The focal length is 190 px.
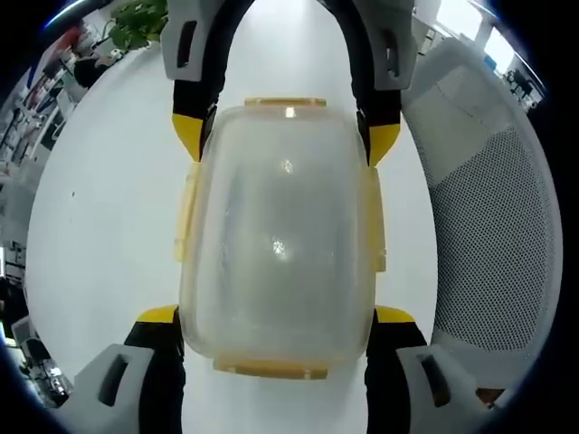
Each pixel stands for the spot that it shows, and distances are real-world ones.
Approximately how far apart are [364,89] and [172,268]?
0.215 metres

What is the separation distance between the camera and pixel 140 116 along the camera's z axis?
9.30 inches

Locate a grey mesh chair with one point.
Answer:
(493, 226)

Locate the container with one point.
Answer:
[279, 244]

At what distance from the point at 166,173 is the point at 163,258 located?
0.334 feet

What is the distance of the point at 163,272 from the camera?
0.166m

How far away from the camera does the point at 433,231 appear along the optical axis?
16.8cm

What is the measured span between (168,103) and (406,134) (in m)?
0.374

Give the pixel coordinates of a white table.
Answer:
(109, 208)

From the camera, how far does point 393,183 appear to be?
184mm

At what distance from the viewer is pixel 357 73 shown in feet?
0.241

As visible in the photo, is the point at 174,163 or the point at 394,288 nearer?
the point at 394,288

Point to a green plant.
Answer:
(136,23)

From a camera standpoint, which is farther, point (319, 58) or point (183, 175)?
point (319, 58)

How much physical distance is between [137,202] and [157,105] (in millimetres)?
192

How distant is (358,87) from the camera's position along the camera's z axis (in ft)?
0.261

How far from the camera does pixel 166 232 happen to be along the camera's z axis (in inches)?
6.97

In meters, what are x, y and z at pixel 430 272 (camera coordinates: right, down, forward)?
(0.155, 0.057, 0.155)

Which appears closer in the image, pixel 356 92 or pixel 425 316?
pixel 356 92

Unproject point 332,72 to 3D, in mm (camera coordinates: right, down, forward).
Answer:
(79, -243, 243)

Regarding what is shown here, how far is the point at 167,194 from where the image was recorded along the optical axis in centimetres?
18.9
